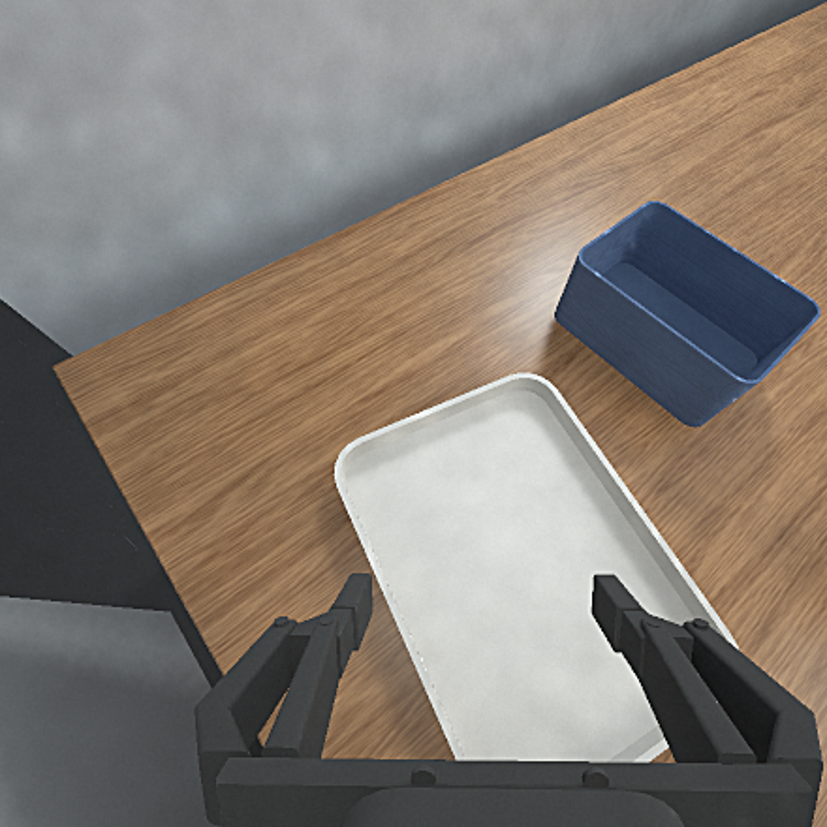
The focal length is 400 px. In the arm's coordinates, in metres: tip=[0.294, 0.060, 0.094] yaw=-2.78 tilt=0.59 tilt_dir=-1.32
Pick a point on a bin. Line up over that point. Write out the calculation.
Bin: pixel (690, 301)
Going straight down, the gripper lands at: (456, 611)
Gap right in the image ~ 0.252 m
Gap up in the image ~ 0.316 m
Image right, in the arm's axes = (cos(yaw), sin(yaw)) = (cos(-2.78), sin(-2.78)) = (-0.935, -0.354)
Image up, in the arm's axes = (-sin(yaw), cos(yaw)) = (0.354, -0.935)
Move = gap right * image right + gap up * image up = 0.252 * (-0.935, -0.354) + 0.316 * (0.354, -0.935) = (-0.124, -0.385) m
Target = tip + move = (0.294, 0.060) + (-0.124, -0.385) = (0.170, -0.325) m
Distance to move = sqrt((-0.124)**2 + (-0.385)**2) = 0.404 m
Already lined up (within 0.02 m)? 0.404 >= 0.02, so no
